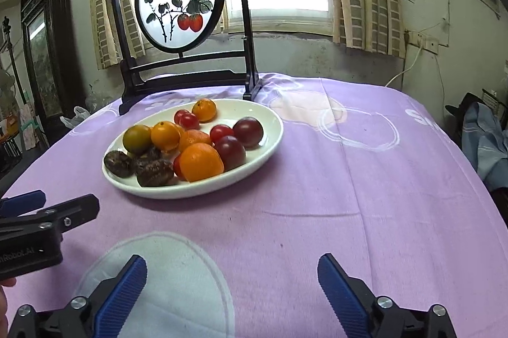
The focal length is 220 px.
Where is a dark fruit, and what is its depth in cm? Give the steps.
Pixel: (248, 131)
Edge pixels: (238, 120), (259, 141)
Size in the image = sqrt((259 - 238)^2 + (141 - 120)^2) = 30 px
Physical size: about 3.8 cm
Depth = focal length * physical size / size in the image = 220 * 3.8 / 30 = 27.9 cm
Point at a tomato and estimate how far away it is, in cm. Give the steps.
Pixel: (220, 131)
Edge pixels: (210, 136), (231, 127)
Size in the image = sqrt((231 - 210)^2 + (136 - 127)^2) = 23 px
Physical size: about 2.9 cm
Depth = focal length * physical size / size in the image = 220 * 2.9 / 23 = 27.7 cm
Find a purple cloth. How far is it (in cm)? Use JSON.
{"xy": [364, 181], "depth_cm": 22.8}
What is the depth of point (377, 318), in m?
0.059
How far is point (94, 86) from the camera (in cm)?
125.3
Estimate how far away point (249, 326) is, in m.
0.137
